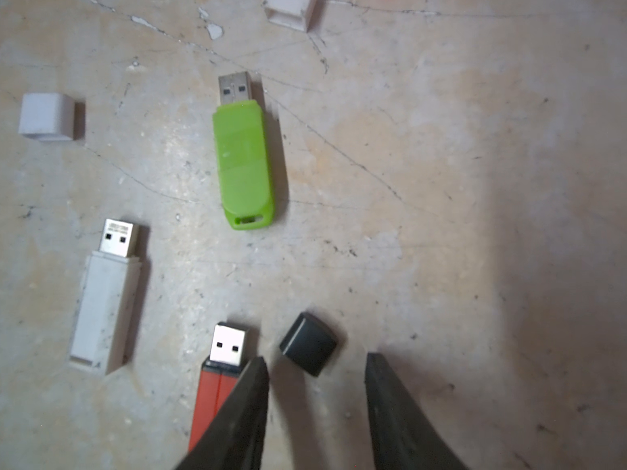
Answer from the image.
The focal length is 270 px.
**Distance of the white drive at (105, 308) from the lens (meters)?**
Around 0.102 m.

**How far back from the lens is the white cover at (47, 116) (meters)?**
The depth is 0.108 m.

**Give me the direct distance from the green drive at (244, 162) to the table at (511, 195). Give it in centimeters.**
Around 10.0 cm.

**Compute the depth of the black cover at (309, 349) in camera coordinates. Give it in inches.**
It's 3.9 in away.

